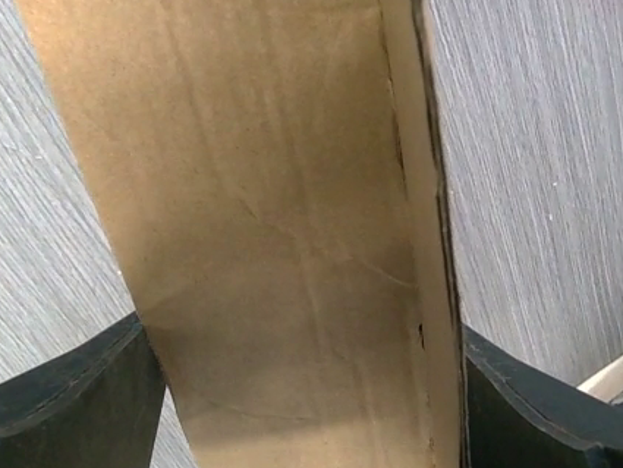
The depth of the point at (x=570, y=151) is 35 cm.
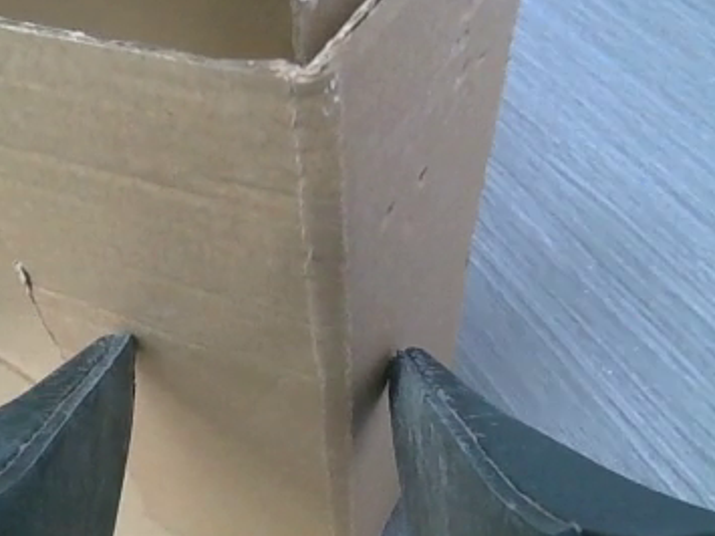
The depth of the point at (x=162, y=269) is 12 cm.
